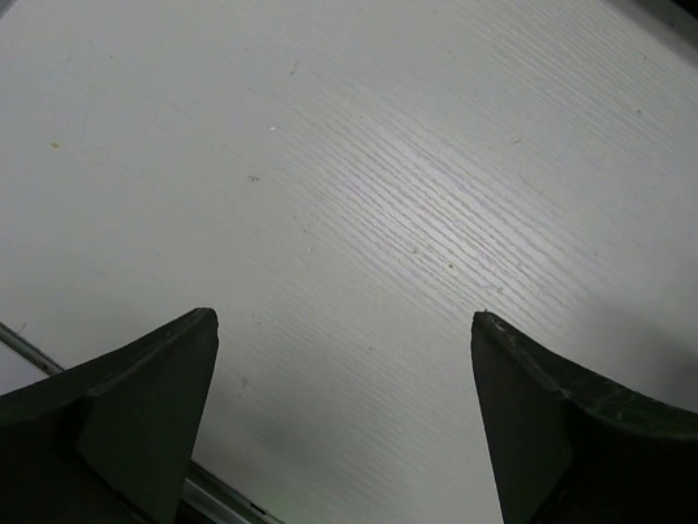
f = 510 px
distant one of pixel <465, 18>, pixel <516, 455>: Pixel <465, 18>.
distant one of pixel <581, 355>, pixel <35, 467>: Pixel <581, 355>.
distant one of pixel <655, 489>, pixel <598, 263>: Pixel <598, 263>.
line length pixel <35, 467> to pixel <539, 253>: 10.0 in.
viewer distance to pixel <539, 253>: 10.8 in.
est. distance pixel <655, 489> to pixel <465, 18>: 11.0 in.
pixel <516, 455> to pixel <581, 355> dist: 7.5 in.
